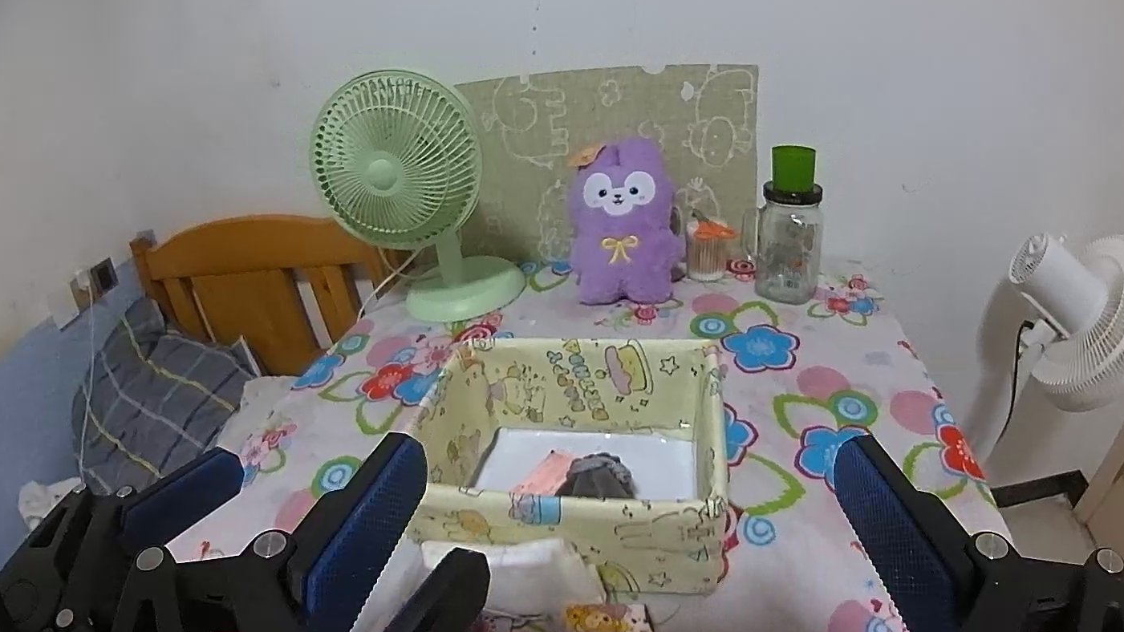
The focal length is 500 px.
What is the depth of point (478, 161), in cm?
51.3
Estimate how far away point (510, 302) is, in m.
0.648
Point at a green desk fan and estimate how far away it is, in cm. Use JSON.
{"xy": [394, 140], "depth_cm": 46.7}
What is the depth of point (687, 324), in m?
0.571
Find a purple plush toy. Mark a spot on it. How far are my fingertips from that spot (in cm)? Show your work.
Where the fingertips would meet: at (633, 434), depth ≈ 12.9 cm
Purple plush toy: at (626, 253), depth ≈ 59.9 cm
Forward = object depth − fingertip depth = 59.9 − 12.9 = 47.0 cm
Right of the fingertips ≈ -0.4 cm
Down from the fingertips ≈ -9.1 cm
Total distance = √(forward² + right² + down²) = √(47.0² + (-0.4)² + (-9.1)²) = 47.9 cm
